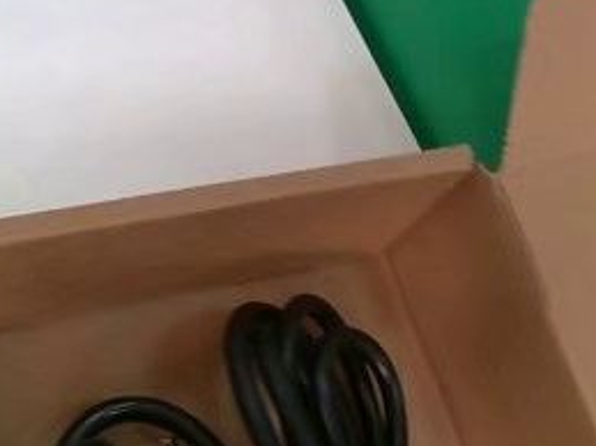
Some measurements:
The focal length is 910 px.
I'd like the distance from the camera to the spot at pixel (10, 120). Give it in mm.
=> Approximately 256 mm.
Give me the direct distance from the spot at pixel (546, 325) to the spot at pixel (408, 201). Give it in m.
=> Approximately 0.049 m.
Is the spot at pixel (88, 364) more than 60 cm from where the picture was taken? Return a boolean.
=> False
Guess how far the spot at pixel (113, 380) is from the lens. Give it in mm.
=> Approximately 230 mm.
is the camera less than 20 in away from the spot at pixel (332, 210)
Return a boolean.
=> True
